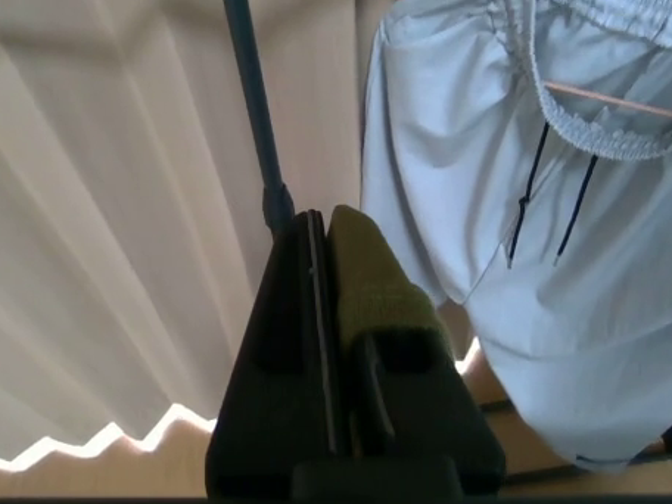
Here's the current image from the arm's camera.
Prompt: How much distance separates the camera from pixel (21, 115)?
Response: 50.4 centimetres.

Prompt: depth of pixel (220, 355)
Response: 102.5 centimetres.

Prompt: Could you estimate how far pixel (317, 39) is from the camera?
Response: 52.8 centimetres.

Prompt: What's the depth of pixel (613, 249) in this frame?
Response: 53.0 centimetres.

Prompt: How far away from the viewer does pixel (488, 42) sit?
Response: 47.4 centimetres.

